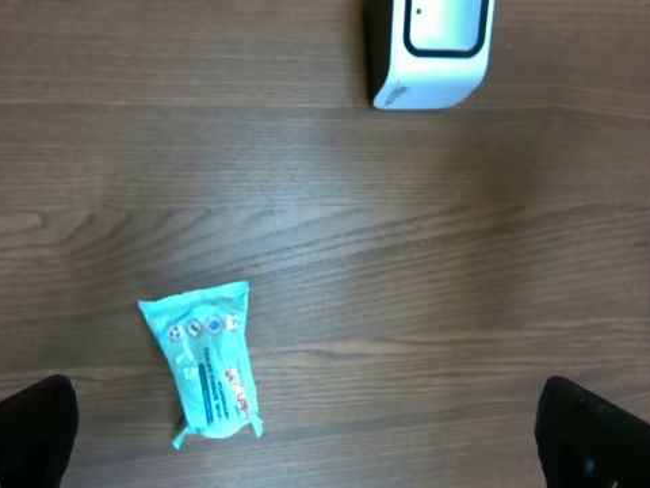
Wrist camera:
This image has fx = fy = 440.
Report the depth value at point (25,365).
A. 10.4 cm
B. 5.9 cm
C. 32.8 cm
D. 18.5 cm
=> C
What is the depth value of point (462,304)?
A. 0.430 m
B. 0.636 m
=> A
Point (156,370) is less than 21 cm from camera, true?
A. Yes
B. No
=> B
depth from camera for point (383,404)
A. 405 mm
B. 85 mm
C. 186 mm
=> A
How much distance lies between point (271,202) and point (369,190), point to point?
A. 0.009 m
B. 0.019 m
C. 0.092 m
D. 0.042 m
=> C
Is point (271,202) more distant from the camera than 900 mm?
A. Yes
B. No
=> B
